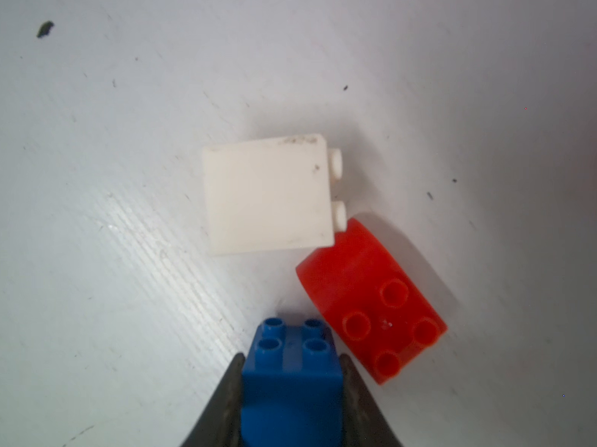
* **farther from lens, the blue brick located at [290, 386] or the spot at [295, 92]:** The spot at [295, 92].
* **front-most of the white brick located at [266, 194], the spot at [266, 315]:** The white brick located at [266, 194].
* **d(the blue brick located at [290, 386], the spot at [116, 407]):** 95 mm.
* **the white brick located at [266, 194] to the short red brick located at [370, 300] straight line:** 51 mm.
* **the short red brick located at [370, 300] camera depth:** 92 mm.
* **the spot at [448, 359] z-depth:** 113 mm.
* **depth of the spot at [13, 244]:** 106 mm.
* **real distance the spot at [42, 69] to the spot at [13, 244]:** 72 mm.
